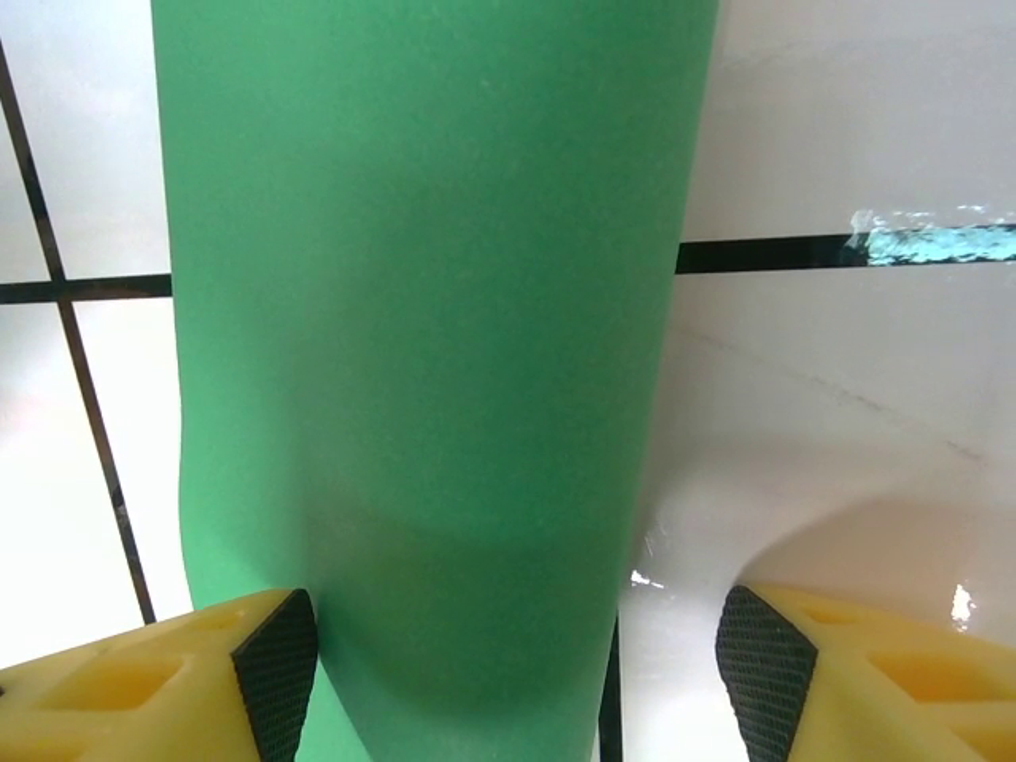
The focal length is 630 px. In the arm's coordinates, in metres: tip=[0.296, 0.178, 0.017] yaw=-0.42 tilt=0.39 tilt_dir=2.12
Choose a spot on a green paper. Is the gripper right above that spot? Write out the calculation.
Green paper: pixel (424, 197)
Where the gripper would land: (521, 619)
Offset right in the image ~ -0.011 m
Offset up in the image ~ 0.061 m
Image right, in the arm's axes = (cos(yaw), sin(yaw)) = (cos(-0.42), sin(-0.42)) = (0.913, -0.408)
Image up, in the arm's axes = (-sin(yaw), cos(yaw)) = (0.408, 0.913)
Move = offset right * image right + offset up * image up = -0.011 * (0.913, -0.408) + 0.061 * (0.408, 0.913) = (0.015, 0.060) m
New position = tip + move = (0.296, 0.178) + (0.015, 0.060) = (0.311, 0.238) m
Distance to move = sqrt(0.015**2 + 0.060**2) = 0.062 m
Lined up (within 0.02 m)? 0.062 >= 0.02, so no
